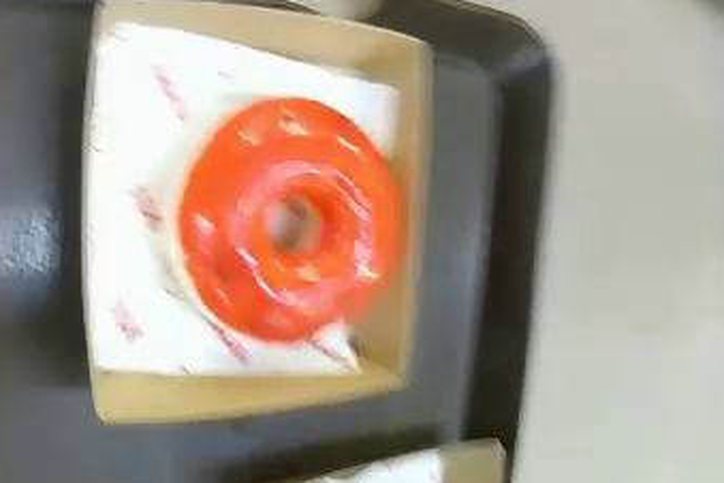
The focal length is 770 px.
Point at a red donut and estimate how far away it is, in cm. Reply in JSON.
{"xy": [289, 204], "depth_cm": 28.9}
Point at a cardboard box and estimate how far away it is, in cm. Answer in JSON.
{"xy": [379, 54], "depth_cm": 30.1}
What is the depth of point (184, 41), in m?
0.275
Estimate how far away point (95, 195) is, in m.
0.262
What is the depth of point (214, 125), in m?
0.293
